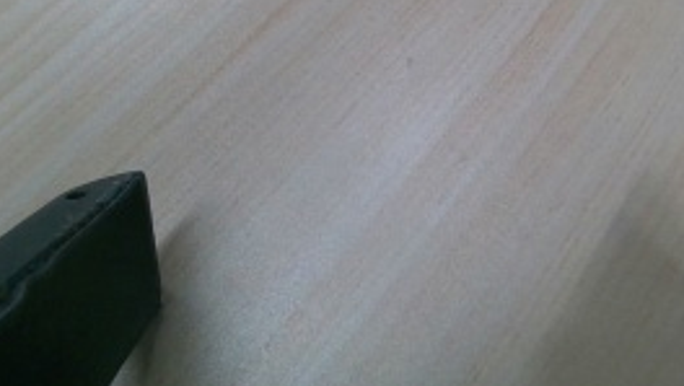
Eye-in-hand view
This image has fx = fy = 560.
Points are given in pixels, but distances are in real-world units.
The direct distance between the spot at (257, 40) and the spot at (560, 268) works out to 0.08 metres.
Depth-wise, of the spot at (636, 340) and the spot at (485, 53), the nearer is the spot at (636, 340).
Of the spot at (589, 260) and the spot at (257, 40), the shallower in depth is the spot at (589, 260).
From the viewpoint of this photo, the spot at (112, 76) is 0.12 metres away.
